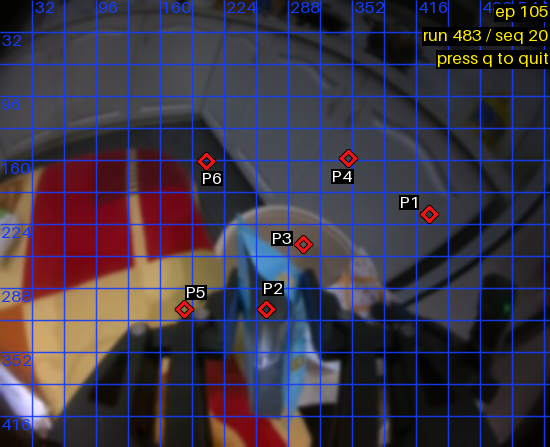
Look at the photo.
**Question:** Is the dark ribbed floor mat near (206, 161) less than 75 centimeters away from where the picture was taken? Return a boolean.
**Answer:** false

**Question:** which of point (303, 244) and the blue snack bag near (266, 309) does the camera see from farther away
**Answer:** point (303, 244)

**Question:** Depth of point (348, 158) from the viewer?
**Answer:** ~56.0 centimeters

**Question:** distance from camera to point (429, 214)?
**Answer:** ~41.8 centimeters

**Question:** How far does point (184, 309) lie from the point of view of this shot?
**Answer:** ~14.0 centimeters

